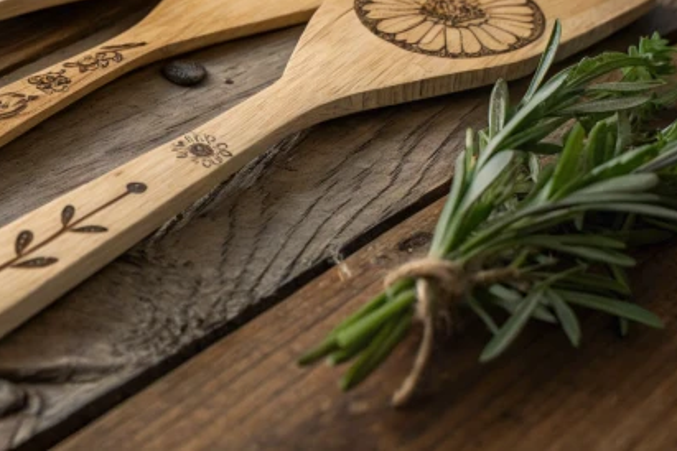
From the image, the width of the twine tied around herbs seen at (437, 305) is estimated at 2 centimeters.
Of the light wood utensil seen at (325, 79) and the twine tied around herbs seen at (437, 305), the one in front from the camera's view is the twine tied around herbs.
